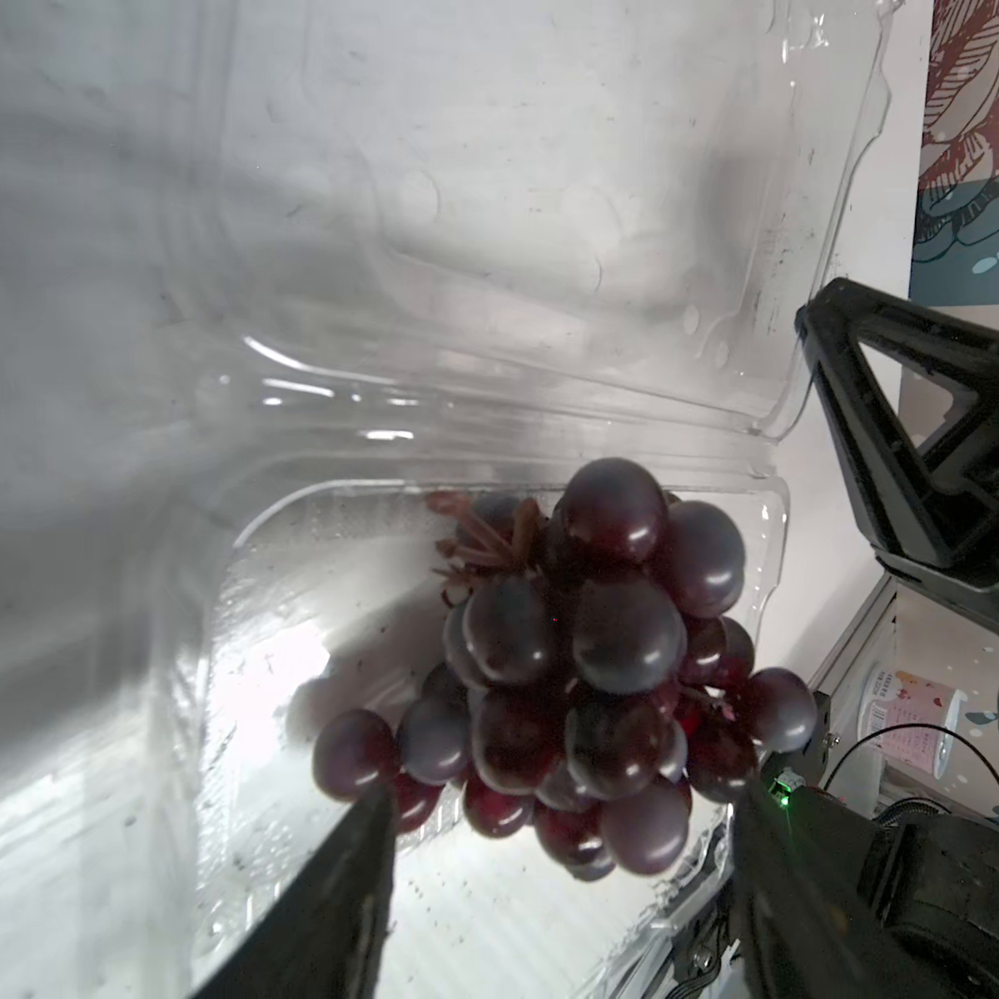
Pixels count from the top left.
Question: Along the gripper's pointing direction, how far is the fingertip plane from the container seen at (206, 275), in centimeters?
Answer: 4.8 centimeters

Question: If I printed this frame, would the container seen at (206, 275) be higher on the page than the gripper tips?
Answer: yes

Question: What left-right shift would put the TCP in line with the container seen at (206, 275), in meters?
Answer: 0.066 meters to the left

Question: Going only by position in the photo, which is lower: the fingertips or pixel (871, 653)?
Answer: the fingertips

